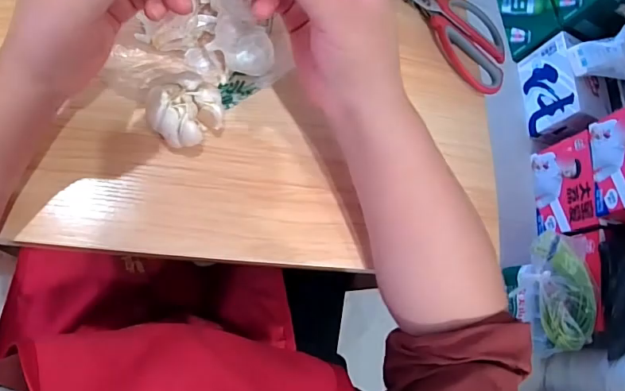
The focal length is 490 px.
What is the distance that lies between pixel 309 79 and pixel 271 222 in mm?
110

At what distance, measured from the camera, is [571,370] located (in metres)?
1.24

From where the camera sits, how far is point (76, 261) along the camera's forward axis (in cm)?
50.8

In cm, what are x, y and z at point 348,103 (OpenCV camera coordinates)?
(2.3, -5.3, 28.8)

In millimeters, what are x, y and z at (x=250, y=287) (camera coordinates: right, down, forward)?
(-78, 117, 616)

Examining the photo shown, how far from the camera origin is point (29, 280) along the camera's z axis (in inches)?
19.11

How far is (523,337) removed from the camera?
0.34 metres

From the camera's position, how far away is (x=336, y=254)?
14.46 inches

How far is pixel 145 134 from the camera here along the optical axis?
333 mm

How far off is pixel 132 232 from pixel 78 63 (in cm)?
13.3

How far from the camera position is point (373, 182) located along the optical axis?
314mm

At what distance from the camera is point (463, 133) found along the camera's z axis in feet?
1.42

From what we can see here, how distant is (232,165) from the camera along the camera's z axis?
35.2 centimetres

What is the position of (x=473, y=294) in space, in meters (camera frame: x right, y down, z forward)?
(0.116, 0.064, 0.323)
